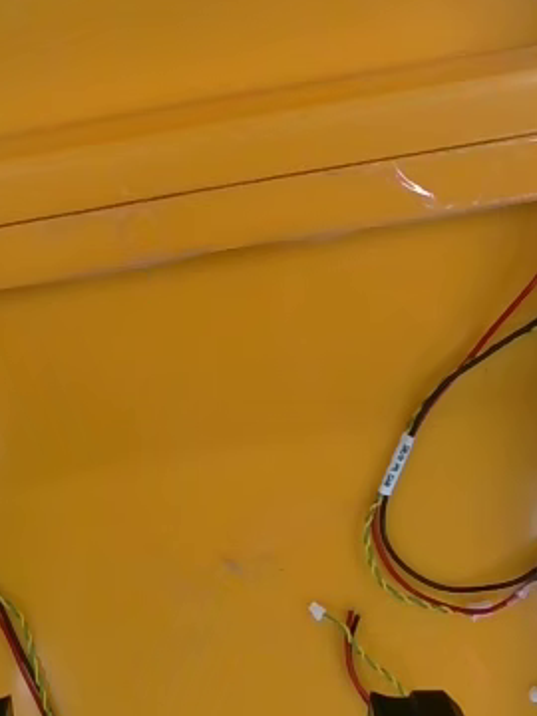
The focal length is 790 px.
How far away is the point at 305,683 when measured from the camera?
1.032ft

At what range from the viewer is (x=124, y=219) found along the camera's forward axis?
0.188 meters

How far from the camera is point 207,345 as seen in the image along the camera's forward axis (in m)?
0.267

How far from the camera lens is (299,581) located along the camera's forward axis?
0.300m

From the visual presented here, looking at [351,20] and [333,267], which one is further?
[333,267]

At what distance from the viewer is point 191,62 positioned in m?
0.238

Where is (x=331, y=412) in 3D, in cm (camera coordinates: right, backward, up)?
(2.1, -27.9, -1.9)

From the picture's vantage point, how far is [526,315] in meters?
0.274

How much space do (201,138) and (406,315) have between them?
11.3 centimetres

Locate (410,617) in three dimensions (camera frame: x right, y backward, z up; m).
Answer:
(0.054, -0.309, -0.099)

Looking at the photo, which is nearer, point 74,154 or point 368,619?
point 74,154

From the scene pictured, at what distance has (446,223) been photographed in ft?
0.858

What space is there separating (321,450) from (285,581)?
0.055 metres

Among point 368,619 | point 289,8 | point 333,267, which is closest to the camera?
point 289,8

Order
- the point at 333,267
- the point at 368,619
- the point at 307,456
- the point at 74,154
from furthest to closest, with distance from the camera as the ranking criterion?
the point at 368,619
the point at 307,456
the point at 333,267
the point at 74,154

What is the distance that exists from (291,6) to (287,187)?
0.264ft

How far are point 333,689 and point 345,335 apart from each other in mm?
146

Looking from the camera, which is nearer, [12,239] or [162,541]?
[12,239]

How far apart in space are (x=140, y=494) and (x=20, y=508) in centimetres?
4.4

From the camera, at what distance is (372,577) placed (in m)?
0.302

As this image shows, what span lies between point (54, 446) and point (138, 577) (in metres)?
0.061

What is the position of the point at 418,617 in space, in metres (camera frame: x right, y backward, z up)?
(0.057, -0.309, -0.099)

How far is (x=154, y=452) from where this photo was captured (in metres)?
0.278
